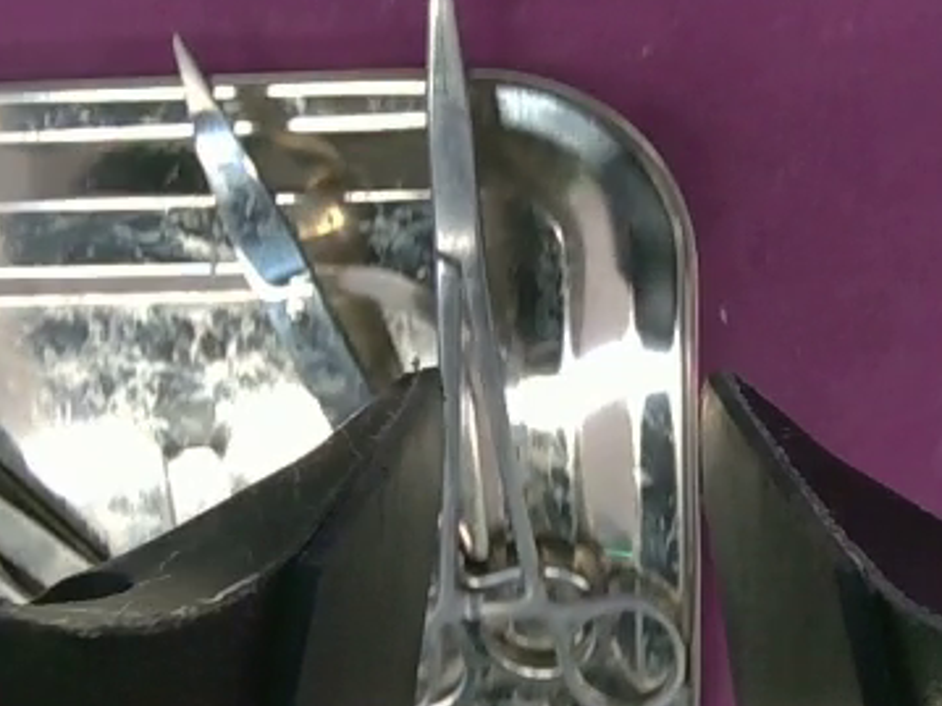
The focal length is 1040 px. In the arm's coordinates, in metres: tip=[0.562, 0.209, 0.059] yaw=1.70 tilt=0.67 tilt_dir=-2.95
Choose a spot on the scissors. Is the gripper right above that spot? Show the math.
Scissors: at (539, 636)
Going straight down, the gripper lands at: (582, 334)
Error right in the picture ≈ -0.008 m
Error up in the picture ≈ -0.062 m
Picture right, in the arm's axes = (cos(yaw), sin(yaw)) = (cos(1.70), sin(1.70)) = (-0.129, 0.992)
Picture up, in the arm's axes = (-sin(yaw), cos(yaw)) = (-0.992, -0.129)
Move = error right × picture right + error up × picture up = -0.008 × (-0.129, 0.992) + (-0.062) × (-0.992, -0.129) = (0.063, 0.000) m
Target = tip + move = (0.562, 0.209) + (0.063, 0.000) = (0.625, 0.209) m
Distance to move = √(0.063² + 0.000²) = 0.063 m
Lined up (within 0.02 m)? 0.063 ≥ 0.02, so no
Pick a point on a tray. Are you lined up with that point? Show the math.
Tray: at (9, 237)
Going straight down, the gripper lands at: (582, 334)
Error right in the picture ≈ -0.103 m
Error up in the picture ≈ 0.016 m
Picture right, in the arm's axes = (cos(yaw), sin(yaw)) = (cos(1.70), sin(1.70)) = (-0.129, 0.992)
Picture up, in the arm's axes = (-sin(yaw), cos(yaw)) = (-0.992, -0.129)
Move = error right × picture right + error up × picture up = -0.103 × (-0.129, 0.992) + 0.016 × (-0.992, -0.129) = (-0.003, -0.104) m
Target = tip + move = (0.562, 0.209) + (-0.003, -0.104) = (0.559, 0.105) m
Distance to move = √((-0.003)² + (-0.104)²) = 0.104 m
Lined up (within 0.02 m)? 0.104 ≥ 0.02, so no
